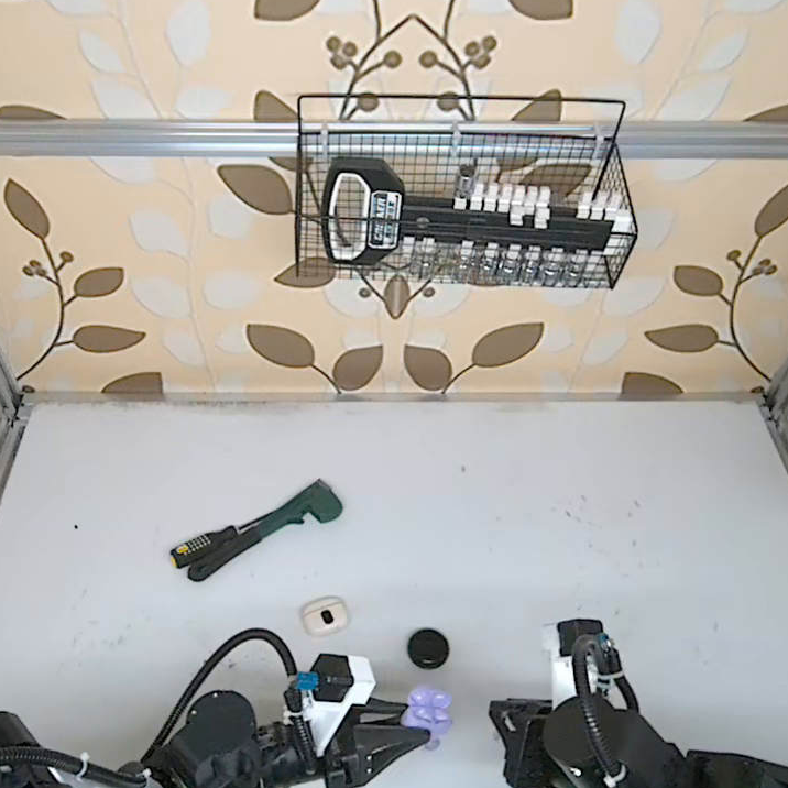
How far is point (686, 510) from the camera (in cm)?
109.7
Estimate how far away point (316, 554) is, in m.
1.064
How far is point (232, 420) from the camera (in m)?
1.224
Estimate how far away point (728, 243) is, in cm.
104.9
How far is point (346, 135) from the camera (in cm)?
91.8
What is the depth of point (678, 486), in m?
1.124
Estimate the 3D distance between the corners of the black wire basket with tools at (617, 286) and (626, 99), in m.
0.199
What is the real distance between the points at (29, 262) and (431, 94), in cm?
56.8
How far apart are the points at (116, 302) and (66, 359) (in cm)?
13.9
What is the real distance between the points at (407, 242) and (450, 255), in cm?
4.9
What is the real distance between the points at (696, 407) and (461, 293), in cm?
40.2
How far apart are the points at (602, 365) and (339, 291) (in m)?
0.414
